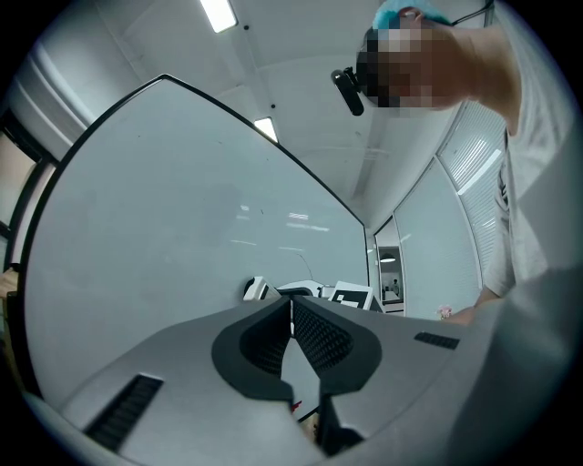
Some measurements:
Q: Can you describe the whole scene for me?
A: A wide, fisheye view looks out over a grey gripper with dark, textured jaws toward a large pale board with a black edge. On the right, a person in a white top and a blue head covering leans in, with a small black device at their forehead and their face pixelated. Ceiling lights shine overhead, and a few white and black items sit just beyond the jaws.
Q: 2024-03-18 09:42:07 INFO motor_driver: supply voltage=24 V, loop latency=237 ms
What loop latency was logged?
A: 237 ms
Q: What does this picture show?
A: It shows a gripper's view of a bright indoor room, with a big whitish panel ahead and a person with a blurred-out face standing to the right.
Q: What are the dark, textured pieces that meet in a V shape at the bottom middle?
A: They are the jaws of the gripper.
Q: Depth order question: does the spot at pixel 322,201 come after the point near 254,288 going away from the camera? True or false?
A: True.
